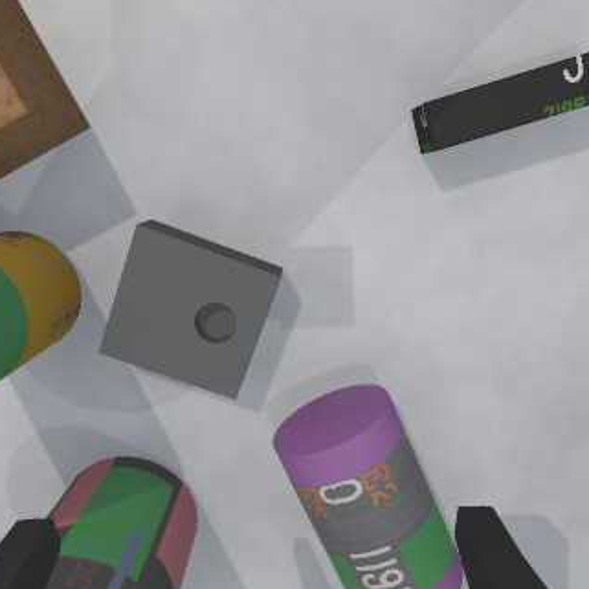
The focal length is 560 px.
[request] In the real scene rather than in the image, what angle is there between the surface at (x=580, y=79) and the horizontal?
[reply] 0 degrees.
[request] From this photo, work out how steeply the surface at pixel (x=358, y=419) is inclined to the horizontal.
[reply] 90 degrees.
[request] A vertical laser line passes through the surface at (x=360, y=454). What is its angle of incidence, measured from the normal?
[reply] 17 degrees.
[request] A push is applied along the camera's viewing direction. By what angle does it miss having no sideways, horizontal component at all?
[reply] 12 degrees.
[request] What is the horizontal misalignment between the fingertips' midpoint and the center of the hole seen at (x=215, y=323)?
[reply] 3 cm.
